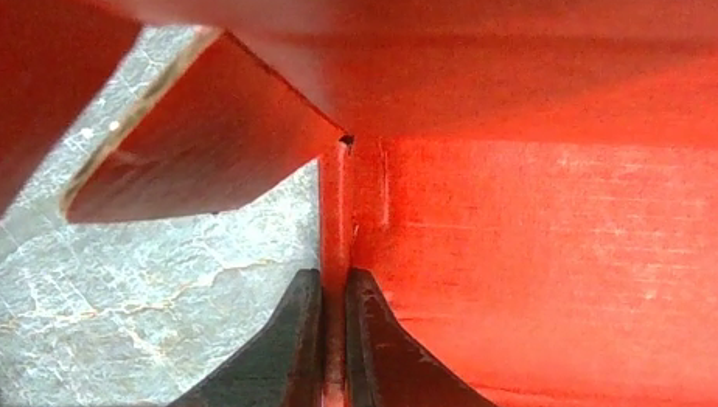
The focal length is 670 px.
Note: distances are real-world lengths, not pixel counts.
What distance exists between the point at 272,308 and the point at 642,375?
89 mm

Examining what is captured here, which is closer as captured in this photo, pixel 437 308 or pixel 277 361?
pixel 277 361

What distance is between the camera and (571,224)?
0.148 metres

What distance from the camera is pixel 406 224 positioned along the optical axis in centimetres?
15.2

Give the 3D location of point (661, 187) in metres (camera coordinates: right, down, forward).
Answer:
(0.064, -0.003, 0.144)

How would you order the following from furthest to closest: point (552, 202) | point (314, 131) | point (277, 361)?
1. point (552, 202)
2. point (314, 131)
3. point (277, 361)

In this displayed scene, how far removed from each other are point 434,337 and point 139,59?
0.093 meters

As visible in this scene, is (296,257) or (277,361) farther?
(296,257)

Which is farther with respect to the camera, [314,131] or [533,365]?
[533,365]

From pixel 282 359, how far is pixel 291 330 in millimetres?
14

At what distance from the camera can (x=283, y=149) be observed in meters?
0.123

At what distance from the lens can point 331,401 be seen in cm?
13.7

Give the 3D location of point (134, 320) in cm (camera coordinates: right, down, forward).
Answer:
(-5.7, 3.0, 16.9)

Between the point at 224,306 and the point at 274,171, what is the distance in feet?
0.165

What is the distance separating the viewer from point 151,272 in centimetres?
16.3

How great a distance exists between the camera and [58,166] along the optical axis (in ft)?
0.515

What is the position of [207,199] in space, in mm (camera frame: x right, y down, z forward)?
(-26, -1, 114)

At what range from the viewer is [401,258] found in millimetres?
155

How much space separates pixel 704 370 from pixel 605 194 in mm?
50

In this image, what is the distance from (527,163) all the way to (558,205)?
0.012 meters

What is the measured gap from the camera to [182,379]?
0.567 ft

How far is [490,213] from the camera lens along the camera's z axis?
0.490 ft

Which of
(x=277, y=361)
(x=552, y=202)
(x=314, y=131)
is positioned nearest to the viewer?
(x=277, y=361)
